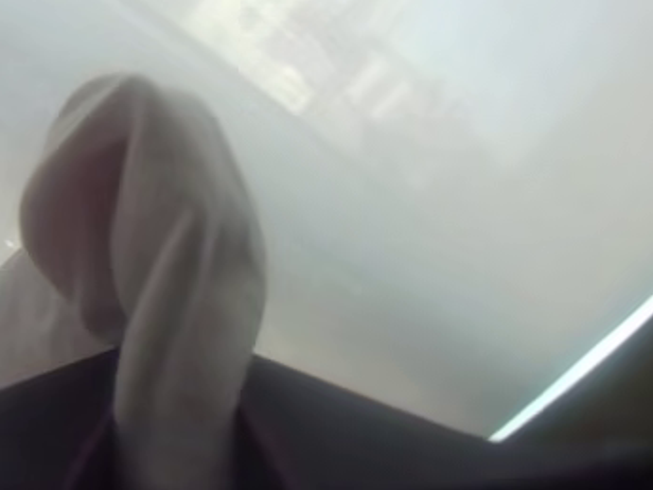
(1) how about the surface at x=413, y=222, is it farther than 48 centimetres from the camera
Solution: No
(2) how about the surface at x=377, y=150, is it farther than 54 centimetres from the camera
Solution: No
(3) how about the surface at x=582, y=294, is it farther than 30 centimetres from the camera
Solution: Yes
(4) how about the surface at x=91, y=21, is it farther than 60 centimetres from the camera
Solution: No
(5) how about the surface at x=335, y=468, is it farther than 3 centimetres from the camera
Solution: Yes
